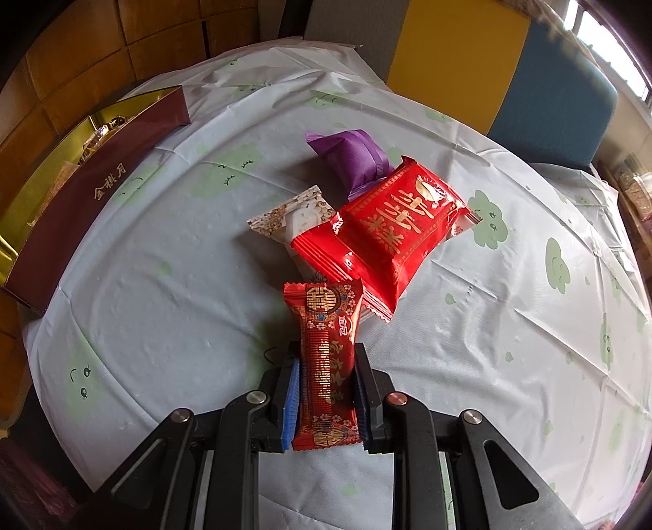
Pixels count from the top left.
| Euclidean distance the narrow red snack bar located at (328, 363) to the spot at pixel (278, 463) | 0.057 metres |
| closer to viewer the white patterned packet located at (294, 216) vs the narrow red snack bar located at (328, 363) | the narrow red snack bar |
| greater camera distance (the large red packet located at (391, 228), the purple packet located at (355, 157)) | the purple packet |
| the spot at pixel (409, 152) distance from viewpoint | 0.200 metres |
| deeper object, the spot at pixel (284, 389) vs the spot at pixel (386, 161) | the spot at pixel (386, 161) |
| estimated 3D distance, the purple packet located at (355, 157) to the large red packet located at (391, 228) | 0.062 metres |
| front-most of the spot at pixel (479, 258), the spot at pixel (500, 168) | the spot at pixel (479, 258) |
